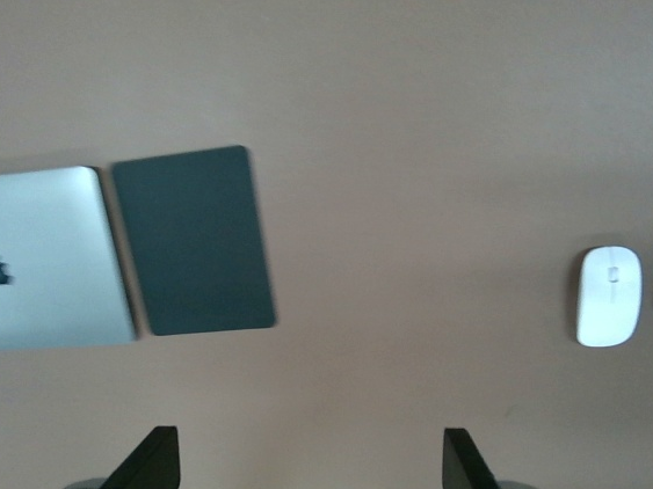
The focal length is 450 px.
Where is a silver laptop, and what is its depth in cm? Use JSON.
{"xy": [42, 274], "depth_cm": 52.7}
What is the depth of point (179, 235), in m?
0.506
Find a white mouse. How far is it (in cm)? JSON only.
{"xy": [609, 300], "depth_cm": 46.4}
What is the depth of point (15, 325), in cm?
55.2
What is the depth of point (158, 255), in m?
0.516
